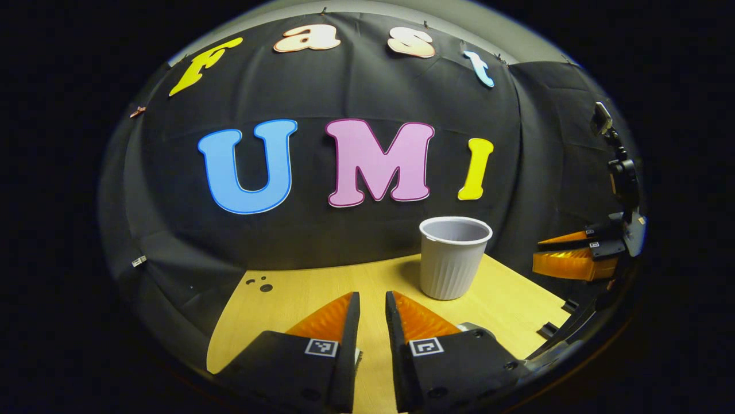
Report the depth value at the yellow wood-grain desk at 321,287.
about 56.4 centimetres

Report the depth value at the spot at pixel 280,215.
about 48.7 centimetres

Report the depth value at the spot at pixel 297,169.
about 44.7 centimetres

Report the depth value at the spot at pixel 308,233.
about 53.0 centimetres

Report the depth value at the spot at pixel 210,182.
about 36.5 centimetres

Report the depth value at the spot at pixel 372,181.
about 51.2 centimetres

